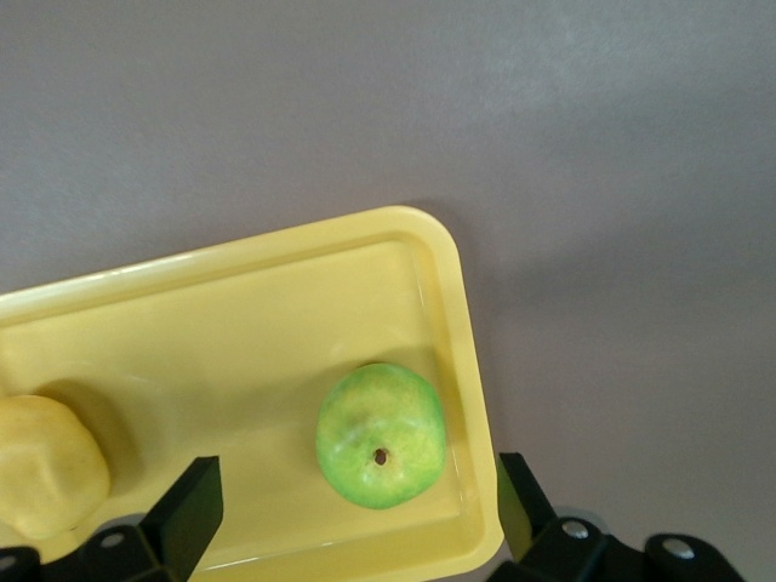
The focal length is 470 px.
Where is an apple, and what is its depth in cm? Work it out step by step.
Pixel: (381, 434)
Endpoints: (380, 363), (380, 508)
Size in the image = 508 - 363 = 145 px
True size ≈ 8.2 cm
Depth = focal length × true size / size in the image = 470 × 8.2 / 145 = 26.6 cm
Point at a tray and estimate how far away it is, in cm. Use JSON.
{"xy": [244, 317], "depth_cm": 30.2}
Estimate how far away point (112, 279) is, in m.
0.268
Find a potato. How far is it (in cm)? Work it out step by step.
Pixel: (43, 467)
Endpoints: (55, 400), (55, 536)
Size in the image = 536 - 400 = 136 px
True size ≈ 8.1 cm
Depth = focal length × true size / size in the image = 470 × 8.1 / 136 = 28.0 cm
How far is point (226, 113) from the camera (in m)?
0.272
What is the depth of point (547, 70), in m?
0.273
